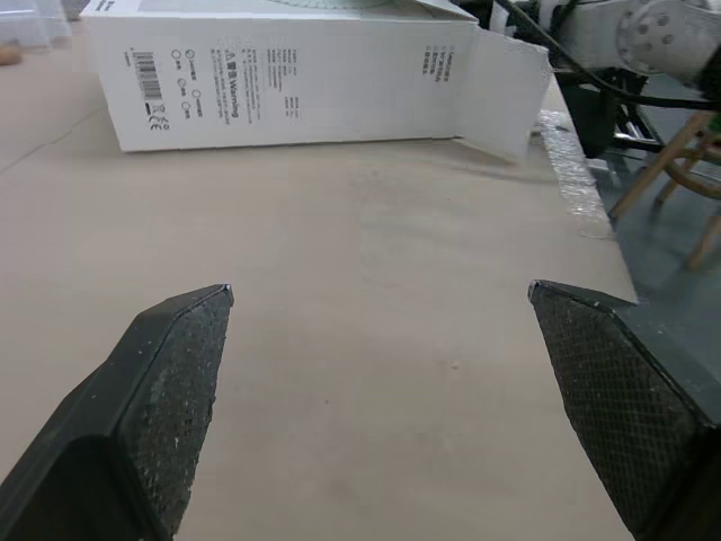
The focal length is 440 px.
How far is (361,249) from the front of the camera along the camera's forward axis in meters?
0.252

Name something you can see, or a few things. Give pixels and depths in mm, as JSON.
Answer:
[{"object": "box", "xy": [294, 79], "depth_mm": 296}]

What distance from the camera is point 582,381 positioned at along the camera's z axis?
80 millimetres

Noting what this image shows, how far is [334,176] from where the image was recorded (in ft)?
1.014

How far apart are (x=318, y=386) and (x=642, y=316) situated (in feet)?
0.445

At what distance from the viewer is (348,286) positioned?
229 millimetres

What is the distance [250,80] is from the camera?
0.950 feet

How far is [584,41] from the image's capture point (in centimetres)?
30.5

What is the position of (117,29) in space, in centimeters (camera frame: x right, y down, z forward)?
(-13.8, -13.6, 25.0)

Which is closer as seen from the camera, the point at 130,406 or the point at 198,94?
the point at 130,406

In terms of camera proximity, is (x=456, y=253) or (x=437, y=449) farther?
(x=456, y=253)

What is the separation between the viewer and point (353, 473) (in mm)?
159

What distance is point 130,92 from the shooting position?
27.5 centimetres

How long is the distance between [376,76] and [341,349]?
8.08 inches

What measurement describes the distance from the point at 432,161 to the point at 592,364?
27.5cm

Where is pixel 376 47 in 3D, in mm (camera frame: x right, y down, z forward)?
(11, -149, 297)

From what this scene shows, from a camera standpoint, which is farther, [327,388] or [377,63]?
[377,63]

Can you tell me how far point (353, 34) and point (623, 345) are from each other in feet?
0.909
